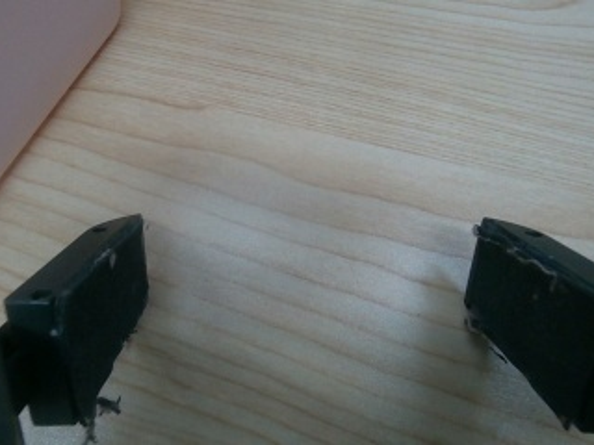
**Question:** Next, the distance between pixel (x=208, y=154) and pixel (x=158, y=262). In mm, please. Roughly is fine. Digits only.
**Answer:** 44

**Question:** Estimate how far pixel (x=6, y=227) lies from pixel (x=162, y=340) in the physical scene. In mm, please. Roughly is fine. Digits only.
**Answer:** 78

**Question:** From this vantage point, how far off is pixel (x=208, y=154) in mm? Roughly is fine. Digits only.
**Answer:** 151

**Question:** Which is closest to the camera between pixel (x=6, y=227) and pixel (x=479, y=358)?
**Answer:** pixel (x=479, y=358)

